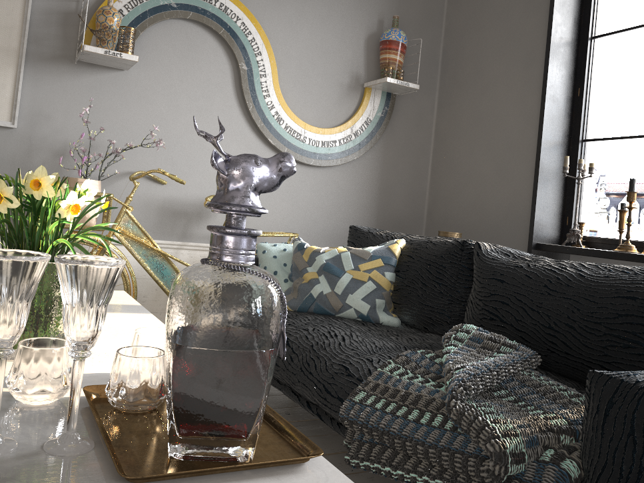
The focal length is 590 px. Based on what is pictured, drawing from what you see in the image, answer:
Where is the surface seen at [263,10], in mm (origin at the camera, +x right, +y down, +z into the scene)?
(-349, -1371, 3416)

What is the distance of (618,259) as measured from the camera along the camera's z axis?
9.37 ft

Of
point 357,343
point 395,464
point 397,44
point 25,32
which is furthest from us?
point 397,44

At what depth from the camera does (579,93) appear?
10.9 feet

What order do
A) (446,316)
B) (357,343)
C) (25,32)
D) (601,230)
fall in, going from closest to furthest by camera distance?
(357,343) < (446,316) < (25,32) < (601,230)

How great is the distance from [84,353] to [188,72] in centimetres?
278

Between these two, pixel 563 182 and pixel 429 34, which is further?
pixel 429 34

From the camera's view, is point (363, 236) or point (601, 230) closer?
point (363, 236)

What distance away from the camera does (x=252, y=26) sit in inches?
132

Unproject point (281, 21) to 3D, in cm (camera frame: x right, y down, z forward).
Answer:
(-25, -133, 348)

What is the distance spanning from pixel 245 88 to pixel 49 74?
1.04 meters

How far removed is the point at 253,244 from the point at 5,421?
0.40 m

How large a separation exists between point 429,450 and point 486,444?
0.19 metres

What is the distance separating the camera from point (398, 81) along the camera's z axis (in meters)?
3.61

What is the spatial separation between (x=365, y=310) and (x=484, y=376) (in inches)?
37.3

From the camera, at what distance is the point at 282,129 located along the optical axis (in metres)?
3.50

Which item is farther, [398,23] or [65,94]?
[398,23]

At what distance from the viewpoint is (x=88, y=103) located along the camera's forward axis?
300 cm

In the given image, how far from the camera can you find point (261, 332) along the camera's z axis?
71 cm

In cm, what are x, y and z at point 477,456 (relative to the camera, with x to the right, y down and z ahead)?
(32, 43, 123)

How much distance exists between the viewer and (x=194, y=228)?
10.9ft

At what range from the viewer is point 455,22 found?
3969 millimetres

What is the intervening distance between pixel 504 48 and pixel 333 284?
81.5 inches
